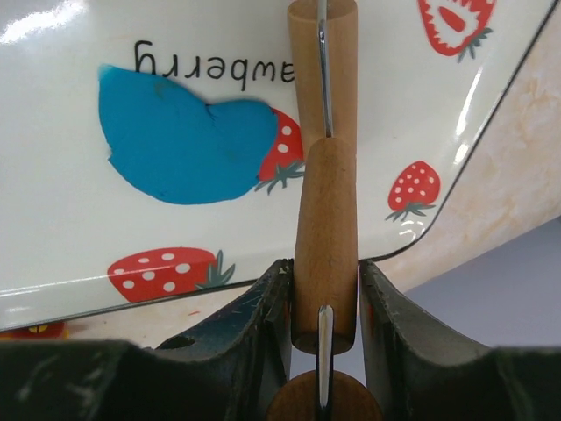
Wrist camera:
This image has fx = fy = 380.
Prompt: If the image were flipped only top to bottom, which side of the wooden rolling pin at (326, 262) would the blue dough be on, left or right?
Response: left

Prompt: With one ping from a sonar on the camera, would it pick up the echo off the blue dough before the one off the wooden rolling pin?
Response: no

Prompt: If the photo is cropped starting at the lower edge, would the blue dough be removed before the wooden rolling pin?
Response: no

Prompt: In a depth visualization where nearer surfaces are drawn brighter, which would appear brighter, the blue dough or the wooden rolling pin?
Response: the wooden rolling pin

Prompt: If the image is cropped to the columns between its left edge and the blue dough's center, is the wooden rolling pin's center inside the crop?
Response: no

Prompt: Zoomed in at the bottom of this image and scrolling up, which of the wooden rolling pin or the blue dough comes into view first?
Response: the wooden rolling pin

